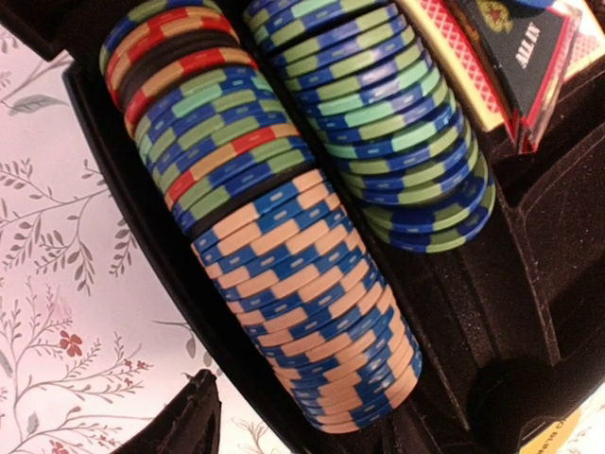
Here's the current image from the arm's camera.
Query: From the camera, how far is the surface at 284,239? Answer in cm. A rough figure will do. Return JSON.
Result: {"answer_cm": 7}
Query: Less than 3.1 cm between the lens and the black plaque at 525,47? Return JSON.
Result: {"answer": false}
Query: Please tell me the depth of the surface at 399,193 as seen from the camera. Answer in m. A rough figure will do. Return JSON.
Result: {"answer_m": 0.07}
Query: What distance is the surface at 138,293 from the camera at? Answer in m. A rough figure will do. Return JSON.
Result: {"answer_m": 0.11}
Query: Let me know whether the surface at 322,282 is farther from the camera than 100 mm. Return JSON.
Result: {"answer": false}
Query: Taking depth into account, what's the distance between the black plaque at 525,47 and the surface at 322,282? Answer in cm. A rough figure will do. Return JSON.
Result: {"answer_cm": 10}
